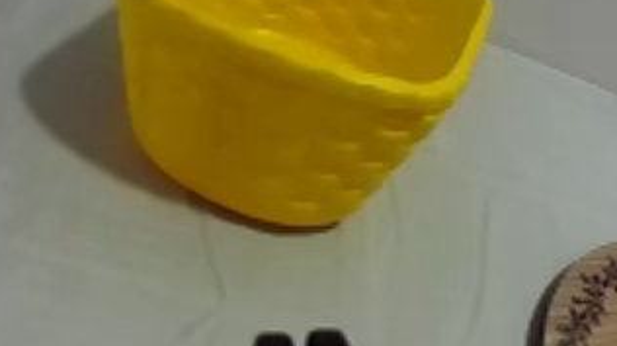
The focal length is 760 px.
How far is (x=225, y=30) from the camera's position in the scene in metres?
0.344

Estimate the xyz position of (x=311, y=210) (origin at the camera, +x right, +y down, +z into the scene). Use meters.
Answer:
(0.002, 0.021, 0.420)

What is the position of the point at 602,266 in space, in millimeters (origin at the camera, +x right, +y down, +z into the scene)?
(194, 60, 471)

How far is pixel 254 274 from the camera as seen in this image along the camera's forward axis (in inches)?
15.79

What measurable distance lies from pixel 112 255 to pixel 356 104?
0.147 m

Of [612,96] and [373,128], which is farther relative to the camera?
[612,96]

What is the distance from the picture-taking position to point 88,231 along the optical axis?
389 mm

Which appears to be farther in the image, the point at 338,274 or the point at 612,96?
the point at 612,96

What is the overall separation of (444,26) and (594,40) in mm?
283

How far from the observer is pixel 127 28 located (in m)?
0.384

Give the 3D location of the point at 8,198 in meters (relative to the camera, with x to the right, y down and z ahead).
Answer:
(-0.163, 0.012, 0.389)

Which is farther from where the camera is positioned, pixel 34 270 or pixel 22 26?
pixel 22 26

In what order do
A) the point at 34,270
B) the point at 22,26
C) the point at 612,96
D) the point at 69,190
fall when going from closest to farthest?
the point at 34,270 < the point at 69,190 < the point at 22,26 < the point at 612,96

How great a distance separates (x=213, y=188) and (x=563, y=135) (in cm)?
35.9

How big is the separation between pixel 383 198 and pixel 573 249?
0.467 feet

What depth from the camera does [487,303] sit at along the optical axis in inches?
17.14

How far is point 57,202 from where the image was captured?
39.8 cm

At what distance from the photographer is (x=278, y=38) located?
0.568m

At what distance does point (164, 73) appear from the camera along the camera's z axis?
0.380 meters

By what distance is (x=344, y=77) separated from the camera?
0.349 meters

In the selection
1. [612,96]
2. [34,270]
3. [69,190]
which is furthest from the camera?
[612,96]

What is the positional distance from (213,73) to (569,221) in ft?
0.995

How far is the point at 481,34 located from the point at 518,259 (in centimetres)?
14.8
